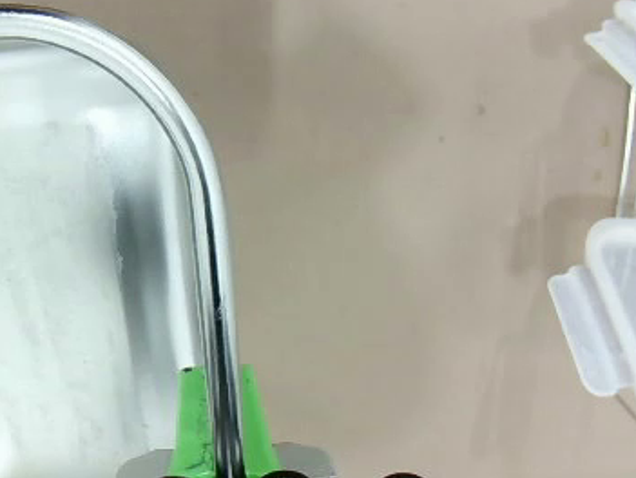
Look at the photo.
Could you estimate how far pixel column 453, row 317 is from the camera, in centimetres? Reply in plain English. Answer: The camera is separated from pixel column 453, row 317 by 37.7 cm.
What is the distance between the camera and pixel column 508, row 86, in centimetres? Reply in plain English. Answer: The range from the camera to pixel column 508, row 86 is 33.8 cm.
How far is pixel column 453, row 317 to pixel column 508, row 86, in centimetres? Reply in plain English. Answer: The distance separating pixel column 453, row 317 and pixel column 508, row 86 is roughly 13.4 cm.
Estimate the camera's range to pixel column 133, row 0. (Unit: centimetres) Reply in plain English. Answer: From where the picture was taken, pixel column 133, row 0 is about 30.5 cm away.
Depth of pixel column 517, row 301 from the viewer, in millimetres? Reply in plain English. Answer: The z-distance from the camera to pixel column 517, row 301 is 378 mm.
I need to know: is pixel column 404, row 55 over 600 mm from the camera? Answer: No
